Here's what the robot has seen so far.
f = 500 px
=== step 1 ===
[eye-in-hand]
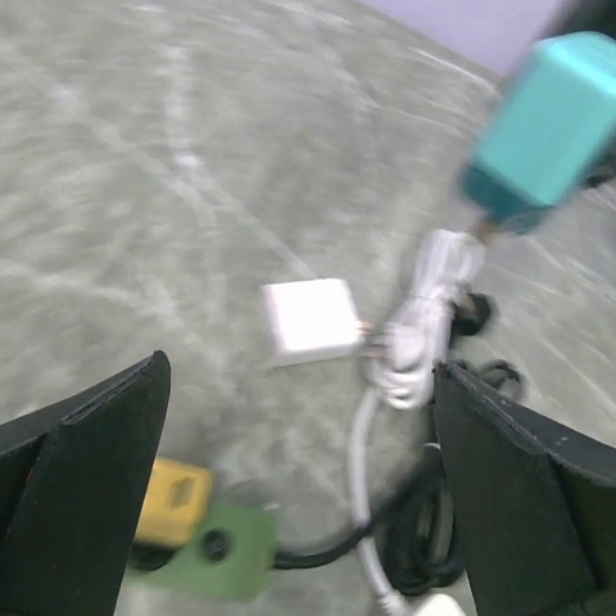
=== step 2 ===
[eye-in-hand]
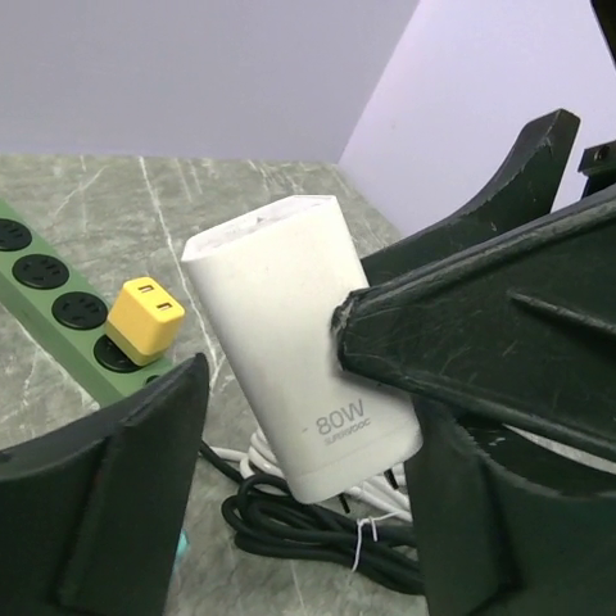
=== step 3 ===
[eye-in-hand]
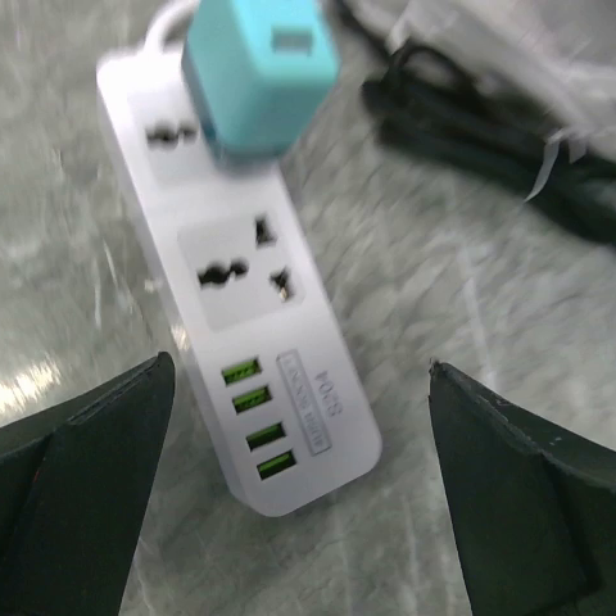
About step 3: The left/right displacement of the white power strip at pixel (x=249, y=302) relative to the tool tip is 0.8in to the left.
